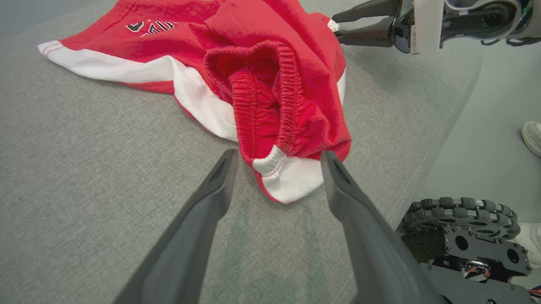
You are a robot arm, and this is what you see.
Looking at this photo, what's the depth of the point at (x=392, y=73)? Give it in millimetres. Close to 257 millimeters.
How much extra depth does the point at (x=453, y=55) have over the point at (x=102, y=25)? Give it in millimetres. Approximately 84 millimeters.
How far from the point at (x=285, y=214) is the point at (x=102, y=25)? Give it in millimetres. It's about 280 millimeters.
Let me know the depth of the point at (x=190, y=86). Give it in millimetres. Roughly 175 millimeters from the viewpoint.
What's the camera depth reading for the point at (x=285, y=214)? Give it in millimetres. Estimated at 160 millimeters.
